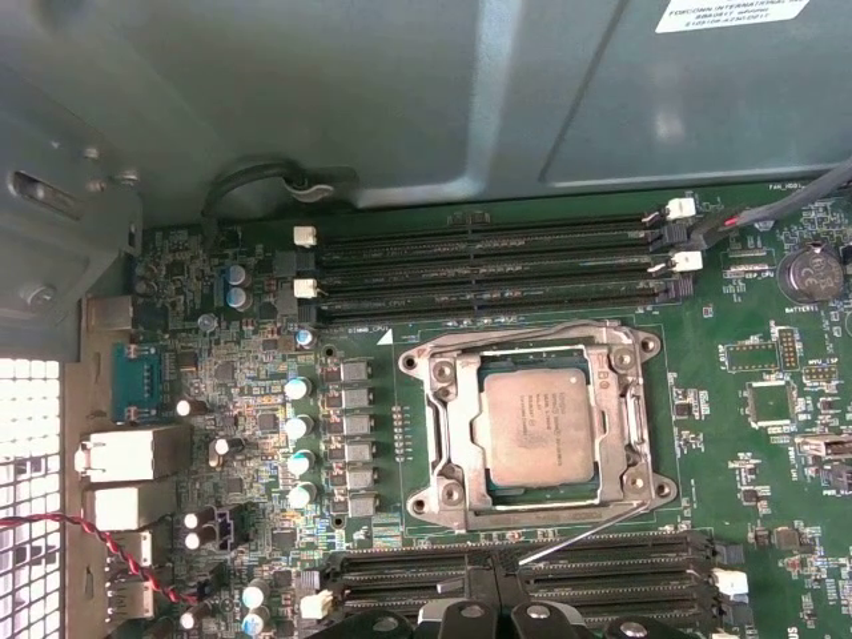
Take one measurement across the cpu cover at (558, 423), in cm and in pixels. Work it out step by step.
Actual size ~ 8.3 cm
Edge pixels: (427, 437), (646, 415)
Apparent size = sqrt((646 - 427)**2 + (437 - 415)**2) = 220 px
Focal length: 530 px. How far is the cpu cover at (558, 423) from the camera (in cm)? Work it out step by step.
Distance from the camera = focal length * actual size / apparent size = 530 * 8.3 / 220 = 20.0 cm
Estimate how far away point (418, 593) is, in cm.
19.6
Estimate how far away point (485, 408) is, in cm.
20.1
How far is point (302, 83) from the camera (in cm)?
13.5
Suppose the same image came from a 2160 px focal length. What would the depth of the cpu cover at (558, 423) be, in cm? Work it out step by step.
Distance from the camera = focal length * actual size / apparent size = 2160 * 8.3 / 220 = 81.5 cm
